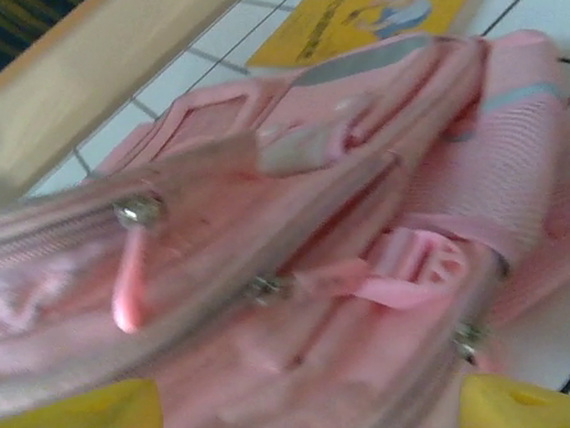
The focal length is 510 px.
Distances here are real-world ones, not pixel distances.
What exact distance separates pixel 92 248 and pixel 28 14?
0.609 metres

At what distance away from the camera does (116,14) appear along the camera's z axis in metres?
0.688

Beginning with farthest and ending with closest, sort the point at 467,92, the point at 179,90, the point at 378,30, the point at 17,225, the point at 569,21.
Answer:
the point at 179,90
the point at 378,30
the point at 569,21
the point at 467,92
the point at 17,225

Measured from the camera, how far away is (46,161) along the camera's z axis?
71.4 cm

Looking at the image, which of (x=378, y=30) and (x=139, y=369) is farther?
(x=378, y=30)

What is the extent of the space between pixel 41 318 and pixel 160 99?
0.506 meters

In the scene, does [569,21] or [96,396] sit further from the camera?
[569,21]

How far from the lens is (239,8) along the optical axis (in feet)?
2.209

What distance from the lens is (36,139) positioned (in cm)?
69.9

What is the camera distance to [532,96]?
0.242m

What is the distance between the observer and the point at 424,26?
1.339 feet

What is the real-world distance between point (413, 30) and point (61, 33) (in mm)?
479

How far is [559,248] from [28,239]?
0.730 ft

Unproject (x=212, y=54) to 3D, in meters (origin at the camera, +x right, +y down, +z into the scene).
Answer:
(-0.089, -0.197, 0.624)

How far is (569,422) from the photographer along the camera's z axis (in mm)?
69

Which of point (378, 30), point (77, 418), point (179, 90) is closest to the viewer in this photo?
point (77, 418)

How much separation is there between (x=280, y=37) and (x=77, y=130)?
0.352 meters

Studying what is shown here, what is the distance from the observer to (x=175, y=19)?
73.0cm

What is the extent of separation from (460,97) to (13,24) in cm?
59.1

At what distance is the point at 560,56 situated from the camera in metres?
0.336

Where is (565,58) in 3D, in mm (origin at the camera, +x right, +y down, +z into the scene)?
(189, -105, 333)

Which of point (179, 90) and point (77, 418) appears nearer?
point (77, 418)

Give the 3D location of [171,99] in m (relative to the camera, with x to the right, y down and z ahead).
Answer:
(-0.135, -0.137, 0.605)
